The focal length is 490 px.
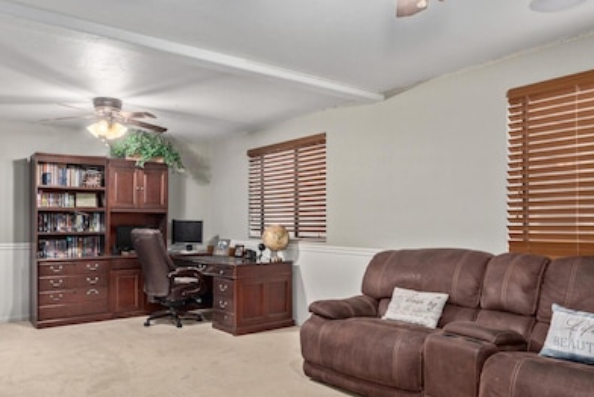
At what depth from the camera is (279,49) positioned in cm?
370

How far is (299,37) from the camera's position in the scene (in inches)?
136

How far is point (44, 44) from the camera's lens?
3.33 meters

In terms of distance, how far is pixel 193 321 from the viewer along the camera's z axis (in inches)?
223

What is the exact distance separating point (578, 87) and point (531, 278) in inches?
53.2

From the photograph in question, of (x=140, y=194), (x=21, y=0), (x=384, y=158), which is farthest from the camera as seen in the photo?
(x=140, y=194)

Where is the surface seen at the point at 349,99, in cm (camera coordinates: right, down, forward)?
(48, -95, 490)

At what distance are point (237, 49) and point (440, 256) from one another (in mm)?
2191

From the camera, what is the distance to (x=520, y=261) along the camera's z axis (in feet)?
11.4

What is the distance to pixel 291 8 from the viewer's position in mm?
3000

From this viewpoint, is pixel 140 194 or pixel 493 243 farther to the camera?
pixel 140 194

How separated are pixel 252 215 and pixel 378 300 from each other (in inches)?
109

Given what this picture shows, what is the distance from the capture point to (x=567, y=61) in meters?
3.71

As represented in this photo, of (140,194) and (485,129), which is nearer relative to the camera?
(485,129)

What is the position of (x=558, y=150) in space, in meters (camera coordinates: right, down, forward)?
(1.80, -0.32, 3.71)

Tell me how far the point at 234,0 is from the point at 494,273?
2.47 meters

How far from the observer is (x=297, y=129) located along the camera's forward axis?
5.91 metres

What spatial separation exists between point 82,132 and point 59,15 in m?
3.52

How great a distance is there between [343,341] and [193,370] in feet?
4.12

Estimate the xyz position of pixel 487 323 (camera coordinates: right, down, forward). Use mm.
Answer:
(1253, 842, 3434)

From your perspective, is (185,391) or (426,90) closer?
(185,391)

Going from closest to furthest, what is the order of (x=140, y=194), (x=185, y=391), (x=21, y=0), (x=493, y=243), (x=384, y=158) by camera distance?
(x=21, y=0) < (x=185, y=391) < (x=493, y=243) < (x=384, y=158) < (x=140, y=194)

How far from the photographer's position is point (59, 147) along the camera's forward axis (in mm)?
6017
